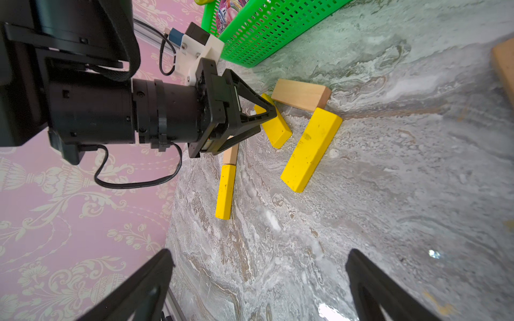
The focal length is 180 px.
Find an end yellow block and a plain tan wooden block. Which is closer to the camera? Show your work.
End yellow block: pixel (324, 124), depth ≈ 19.4 cm
Plain tan wooden block: pixel (306, 96), depth ≈ 22.2 cm
Compare the depths: 19.4 < 22.2
Closer: end yellow block
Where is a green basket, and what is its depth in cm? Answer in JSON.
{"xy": [268, 22], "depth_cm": 24.0}
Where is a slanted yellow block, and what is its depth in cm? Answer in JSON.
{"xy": [223, 205], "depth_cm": 31.7}
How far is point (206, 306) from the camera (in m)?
0.325
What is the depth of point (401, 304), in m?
0.062
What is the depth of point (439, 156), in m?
0.131
